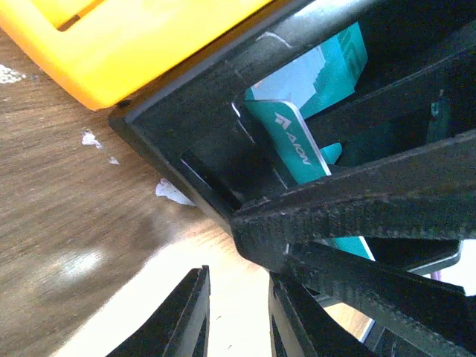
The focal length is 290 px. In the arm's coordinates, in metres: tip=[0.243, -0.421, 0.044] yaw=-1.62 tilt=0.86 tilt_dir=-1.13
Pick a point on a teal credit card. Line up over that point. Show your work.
Teal credit card: at (283, 122)
Going straight down, the gripper lands at: (183, 263)
Gap right in the image ≈ 0.008 m
Gap up in the image ≈ 0.051 m
Image right, in the arm's axes = (cos(yaw), sin(yaw)) = (cos(-1.62), sin(-1.62)) = (-0.049, -0.999)
Image up, in the arm's axes = (-sin(yaw), cos(yaw)) = (0.999, -0.049)
Move = gap right * image right + gap up * image up = 0.008 * (-0.049, -0.999) + 0.051 * (0.999, -0.049) = (0.051, -0.010) m
Target = tip + move = (0.243, -0.421) + (0.051, -0.010) = (0.294, -0.431) m
Length of the move = sqrt(0.051^2 + (-0.010)^2) = 0.052 m
Lined up before the move (within 0.02 m)? 0.052 >= 0.02, so no
